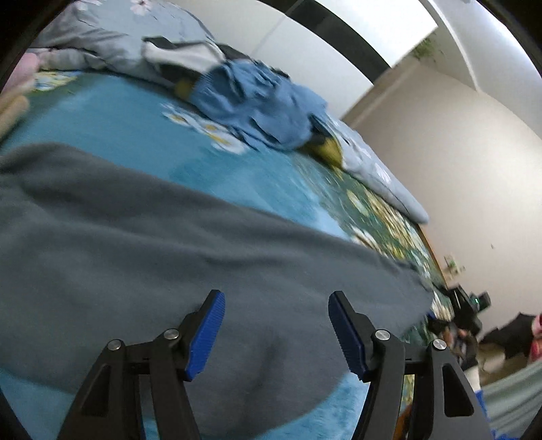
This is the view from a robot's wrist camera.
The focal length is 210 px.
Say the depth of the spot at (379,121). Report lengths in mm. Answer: Roughly 2654 millimeters from the viewpoint.
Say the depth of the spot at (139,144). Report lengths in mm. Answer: Roughly 218 millimeters from the viewpoint.
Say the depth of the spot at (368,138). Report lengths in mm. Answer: Roughly 2822 millimeters from the viewpoint.
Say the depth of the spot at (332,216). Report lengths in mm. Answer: Roughly 380 millimeters from the viewpoint.
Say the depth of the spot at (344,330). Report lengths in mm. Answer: Roughly 88 millimeters from the viewpoint.
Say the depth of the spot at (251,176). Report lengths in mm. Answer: Roughly 311 millimeters from the viewpoint.
